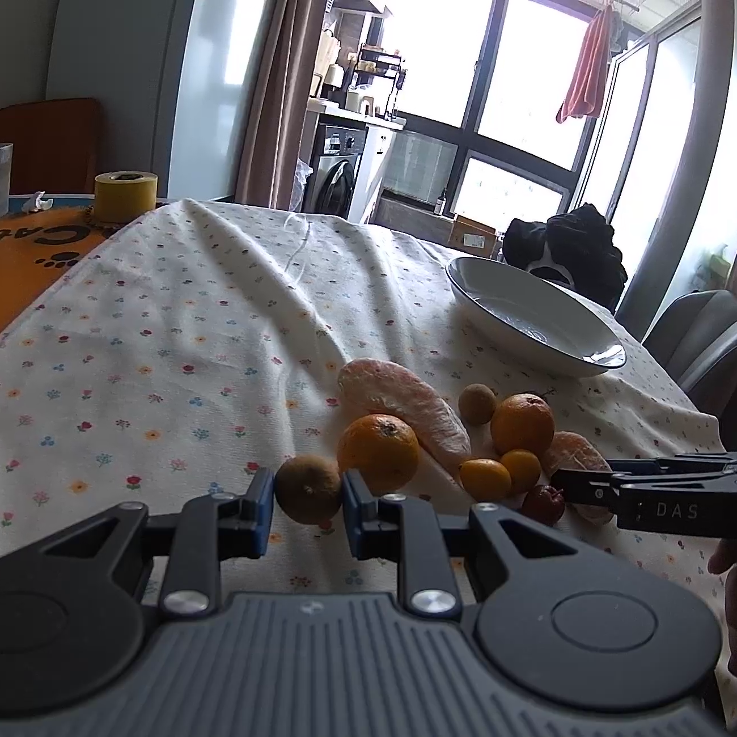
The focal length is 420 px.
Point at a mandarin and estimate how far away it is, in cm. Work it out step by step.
Pixel: (377, 450)
Endpoints: (344, 430), (415, 474)
Span in pixels = sqrt((415 - 344)^2 + (474 - 430)^2) = 84 px
True span: about 3.9 cm
Depth = focal length * true span / span in pixels = 420 * 3.9 / 84 = 19.5 cm
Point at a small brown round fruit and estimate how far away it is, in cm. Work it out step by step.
Pixel: (308, 490)
Endpoints: (307, 454), (307, 525)
Span in pixels = 525 - 454 = 71 px
True span: about 2.4 cm
Depth = focal length * true span / span in pixels = 420 * 2.4 / 71 = 14.2 cm
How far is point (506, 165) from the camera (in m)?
2.32
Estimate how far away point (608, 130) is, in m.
1.66
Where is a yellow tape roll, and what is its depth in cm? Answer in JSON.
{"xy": [126, 195], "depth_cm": 42.5}
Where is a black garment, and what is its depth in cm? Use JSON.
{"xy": [569, 249], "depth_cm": 109.4}
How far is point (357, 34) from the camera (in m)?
2.13
